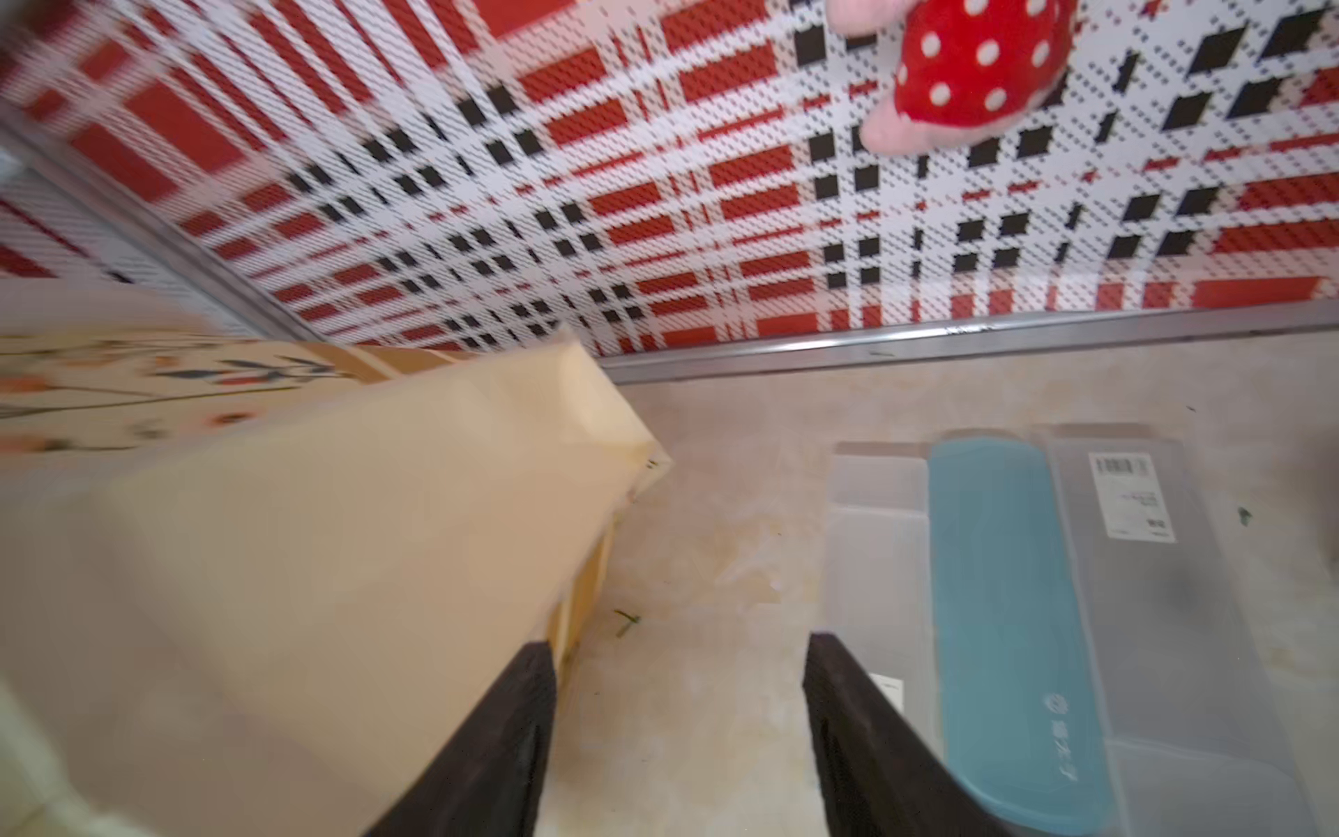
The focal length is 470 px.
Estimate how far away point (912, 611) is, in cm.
32.7
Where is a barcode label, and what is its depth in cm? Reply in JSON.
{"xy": [1132, 503], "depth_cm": 29.7}
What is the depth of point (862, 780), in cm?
7.5
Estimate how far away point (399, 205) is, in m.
0.46
